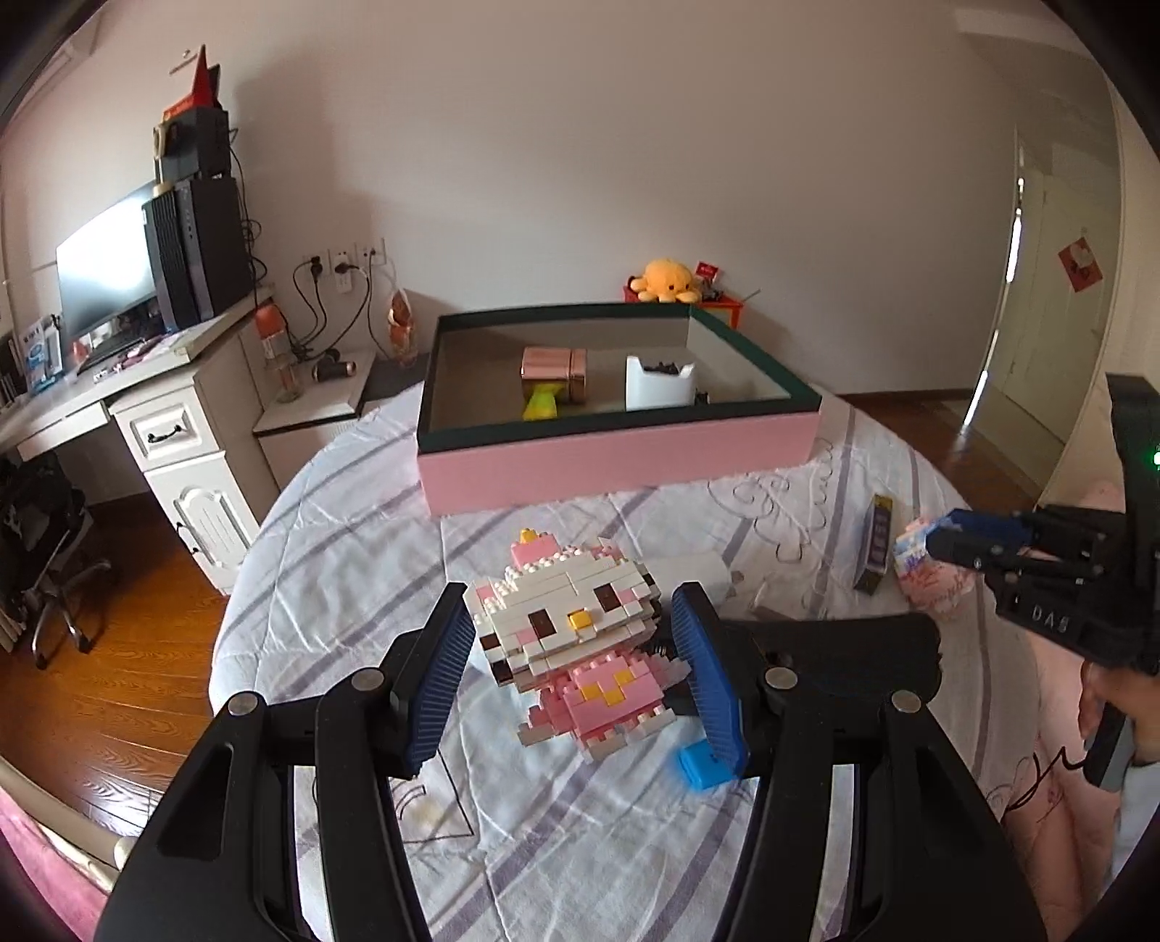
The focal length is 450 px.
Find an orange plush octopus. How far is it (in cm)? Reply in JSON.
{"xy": [664, 281], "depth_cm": 116.7}
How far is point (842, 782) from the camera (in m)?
0.130
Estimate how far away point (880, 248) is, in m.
1.409
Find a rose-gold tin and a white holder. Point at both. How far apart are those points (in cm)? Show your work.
Rose-gold tin: pixel (555, 370), depth ≈ 34.9 cm
White holder: pixel (660, 385), depth ≈ 30.6 cm
Gap across the image ≈ 7.8 cm
Depth gap = 34.9 − 30.6 = 4.3 cm
Total distance = √(gap across the image² + depth gap²) = √(7.8² + 4.3²) = 8.9 cm
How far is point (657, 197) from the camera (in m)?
1.180
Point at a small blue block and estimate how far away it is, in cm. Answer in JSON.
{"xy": [700, 769], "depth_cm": 14.0}
